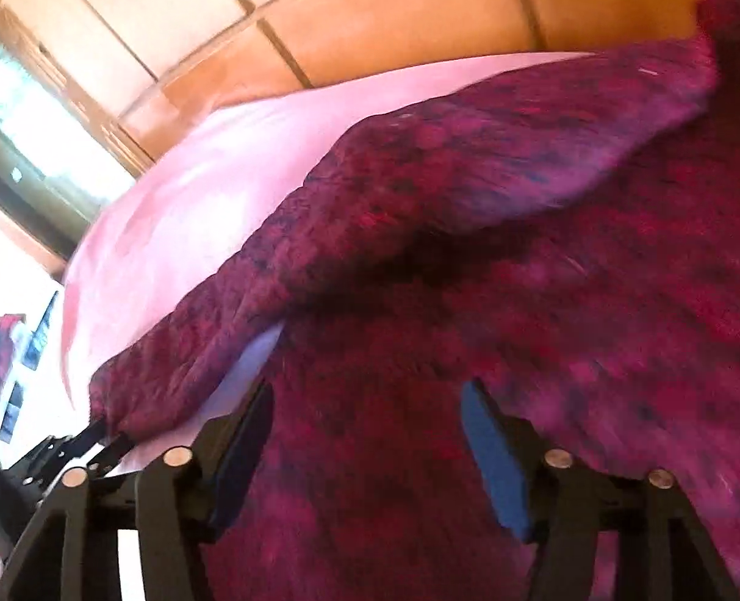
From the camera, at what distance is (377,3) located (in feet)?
1.308

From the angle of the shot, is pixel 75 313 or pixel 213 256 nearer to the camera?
pixel 213 256

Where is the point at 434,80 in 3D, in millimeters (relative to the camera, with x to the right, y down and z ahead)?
(72, -239, 357)

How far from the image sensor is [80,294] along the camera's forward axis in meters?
0.488

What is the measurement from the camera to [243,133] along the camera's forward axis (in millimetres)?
497

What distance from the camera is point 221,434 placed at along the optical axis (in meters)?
0.085

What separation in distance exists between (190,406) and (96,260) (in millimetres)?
487

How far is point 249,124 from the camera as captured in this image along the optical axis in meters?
0.510

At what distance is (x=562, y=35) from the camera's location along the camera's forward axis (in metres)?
0.332

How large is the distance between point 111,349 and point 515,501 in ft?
1.379

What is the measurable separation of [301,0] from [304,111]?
0.203 metres

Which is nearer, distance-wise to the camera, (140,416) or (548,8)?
(140,416)

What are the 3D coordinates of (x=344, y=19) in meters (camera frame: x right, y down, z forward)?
(-0.035, -0.411, 0.440)

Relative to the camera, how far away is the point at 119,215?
58.7 cm

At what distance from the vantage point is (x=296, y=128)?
42.1 cm

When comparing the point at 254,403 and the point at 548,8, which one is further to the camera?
the point at 548,8

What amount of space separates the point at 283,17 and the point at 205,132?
0.258 meters
